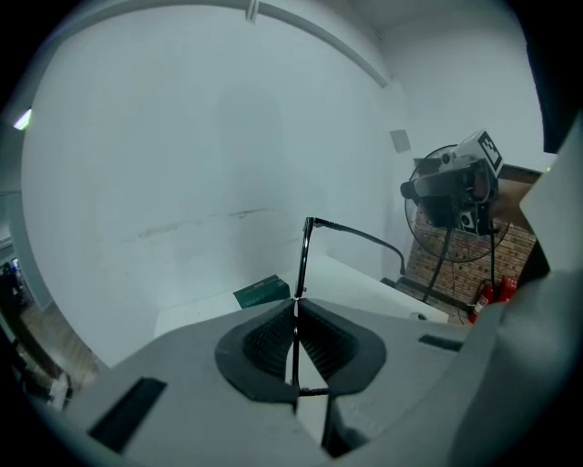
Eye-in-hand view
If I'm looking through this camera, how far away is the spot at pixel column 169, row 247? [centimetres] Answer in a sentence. The camera is separated from the spot at pixel column 169, row 247 by 35.6 centimetres.
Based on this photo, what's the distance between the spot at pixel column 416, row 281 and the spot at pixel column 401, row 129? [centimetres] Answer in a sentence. distance from the spot at pixel column 416, row 281 to the spot at pixel column 401, row 129 is roughly 163.3 centimetres
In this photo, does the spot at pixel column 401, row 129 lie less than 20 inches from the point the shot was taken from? No
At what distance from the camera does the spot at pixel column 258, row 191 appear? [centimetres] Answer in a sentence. Along the camera's viewing axis, the spot at pixel column 258, row 191 is 48.0 centimetres out.
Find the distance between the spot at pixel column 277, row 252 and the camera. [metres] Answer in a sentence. Along the camera's viewing axis, the spot at pixel column 277, row 252 is 0.576 metres out.
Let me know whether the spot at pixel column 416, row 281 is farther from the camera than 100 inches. No
